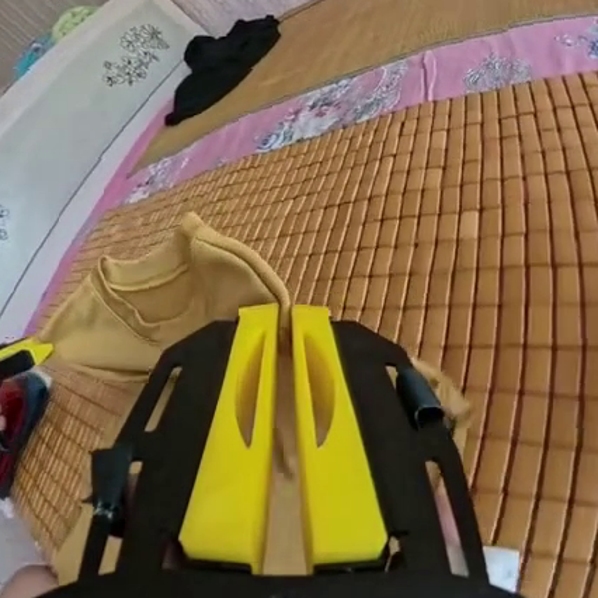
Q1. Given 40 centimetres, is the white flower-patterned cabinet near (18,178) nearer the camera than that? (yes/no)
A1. no

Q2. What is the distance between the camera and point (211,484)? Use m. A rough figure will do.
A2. About 0.07 metres.

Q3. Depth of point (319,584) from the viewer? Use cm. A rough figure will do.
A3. Depth: 5 centimetres.

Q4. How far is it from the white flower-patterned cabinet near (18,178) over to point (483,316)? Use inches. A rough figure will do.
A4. Roughly 50 inches.

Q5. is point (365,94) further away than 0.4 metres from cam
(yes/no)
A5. yes

